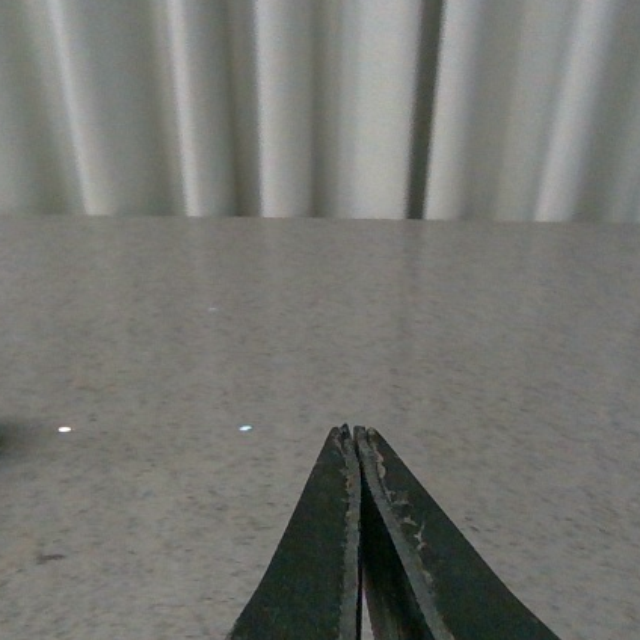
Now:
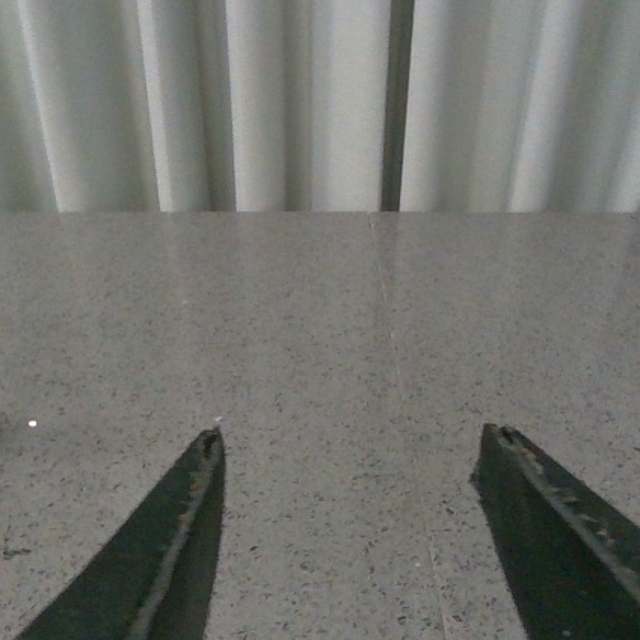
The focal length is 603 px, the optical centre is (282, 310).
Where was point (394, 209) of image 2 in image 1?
[420, 216]
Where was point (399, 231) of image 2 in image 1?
[424, 240]
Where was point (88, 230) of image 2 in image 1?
[116, 233]
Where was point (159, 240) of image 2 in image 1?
[186, 245]
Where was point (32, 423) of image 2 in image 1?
[63, 429]
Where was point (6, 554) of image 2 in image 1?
[41, 559]
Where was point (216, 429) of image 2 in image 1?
[243, 439]
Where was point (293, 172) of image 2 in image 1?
[319, 178]
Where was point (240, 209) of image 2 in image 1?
[266, 214]
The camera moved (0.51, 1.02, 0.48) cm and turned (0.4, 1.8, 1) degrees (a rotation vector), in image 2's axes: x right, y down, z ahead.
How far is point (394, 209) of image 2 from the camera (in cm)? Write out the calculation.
Match in image 1: (420, 216)
Lens distortion: small
With the camera's turn undone = (420, 216) rotated by (-0.4, -1.8, -1) degrees = (398, 219)
Shift in y = 219 - 209 = 10 px
Pixels from centre = 219 - 310 = -91 px
Depth = (focal length * move down - pixels from centre * move ahead) / shift = (603 * 1.02 - (-91) * 0.48) / 10 = (615.06 - (-43.68)) / 10 = 658.74 / 10 = 65.9 cm
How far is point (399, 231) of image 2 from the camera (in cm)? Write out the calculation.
Match in image 1: (424, 240)
Lens distortion: small
With the camera's turn undone = (424, 240) rotated by (-0.4, -1.8, -1) degrees = (403, 242)
Shift in y = 242 - 231 = 11 px
Pixels from centre = 242 - 310 = -68 px
Depth = (focal length * move down - pixels from centre * move ahead) / shift = (603 * 1.02 - (-68) * 0.48) / 11 = (615.06 - (-32.64)) / 11 = 647.7 / 11 = 58.9 cm
